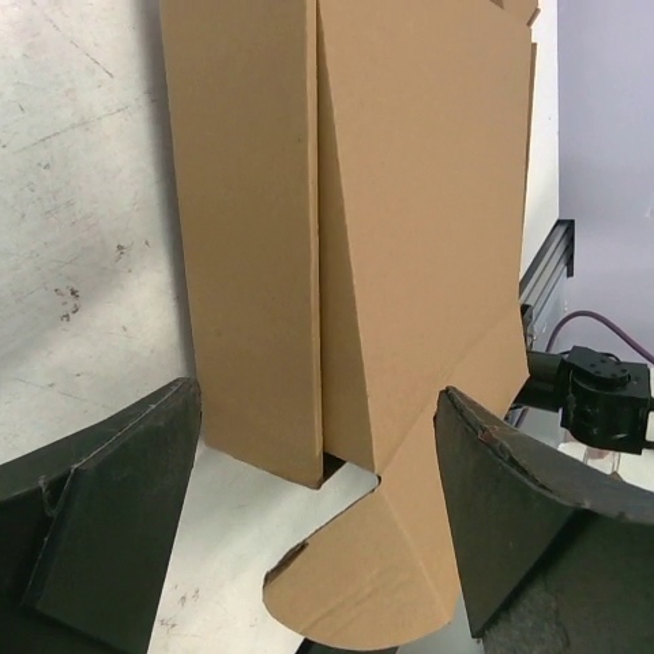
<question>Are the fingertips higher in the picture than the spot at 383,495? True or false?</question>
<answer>true</answer>
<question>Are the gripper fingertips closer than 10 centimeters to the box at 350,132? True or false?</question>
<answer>true</answer>
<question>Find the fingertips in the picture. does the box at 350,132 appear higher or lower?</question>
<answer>higher</answer>
